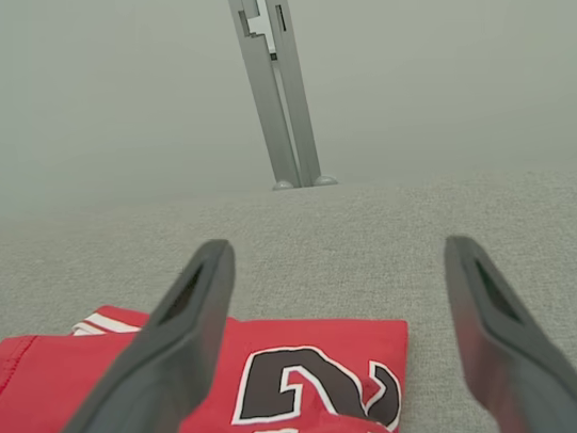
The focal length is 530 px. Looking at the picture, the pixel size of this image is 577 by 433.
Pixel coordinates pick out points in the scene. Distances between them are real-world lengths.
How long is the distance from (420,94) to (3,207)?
2.488ft

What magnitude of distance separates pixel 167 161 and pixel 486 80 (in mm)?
511

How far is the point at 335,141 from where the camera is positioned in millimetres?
808

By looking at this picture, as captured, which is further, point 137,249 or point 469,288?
point 137,249

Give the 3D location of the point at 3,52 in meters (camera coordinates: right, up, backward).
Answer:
(-0.443, 0.256, -0.836)

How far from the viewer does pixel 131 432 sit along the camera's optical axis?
0.070 m

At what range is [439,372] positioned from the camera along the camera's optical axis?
0.258 metres

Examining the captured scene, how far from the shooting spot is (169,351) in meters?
0.083

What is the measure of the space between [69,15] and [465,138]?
0.612 m

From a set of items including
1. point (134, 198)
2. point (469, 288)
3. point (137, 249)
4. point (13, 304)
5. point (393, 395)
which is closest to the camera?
point (469, 288)

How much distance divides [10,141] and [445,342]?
0.866 metres

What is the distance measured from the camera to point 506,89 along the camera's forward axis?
720mm

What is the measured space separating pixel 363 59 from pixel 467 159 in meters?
0.217

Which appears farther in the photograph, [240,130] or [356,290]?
[240,130]

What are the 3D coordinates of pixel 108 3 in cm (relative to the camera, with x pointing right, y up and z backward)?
(-25.9, 30.8, -76.9)

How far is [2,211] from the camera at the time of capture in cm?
98.4

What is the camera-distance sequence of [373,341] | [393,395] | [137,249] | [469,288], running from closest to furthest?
[469,288] < [393,395] < [373,341] < [137,249]

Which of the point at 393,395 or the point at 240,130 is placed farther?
the point at 240,130

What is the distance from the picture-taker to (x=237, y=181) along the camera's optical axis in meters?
0.867

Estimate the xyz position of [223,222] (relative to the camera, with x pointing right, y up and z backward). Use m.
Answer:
(-0.056, -0.005, -0.462)

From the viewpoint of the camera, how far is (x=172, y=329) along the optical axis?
8.7cm

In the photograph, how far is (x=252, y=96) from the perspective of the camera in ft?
2.623

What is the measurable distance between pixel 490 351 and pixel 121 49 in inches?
32.18
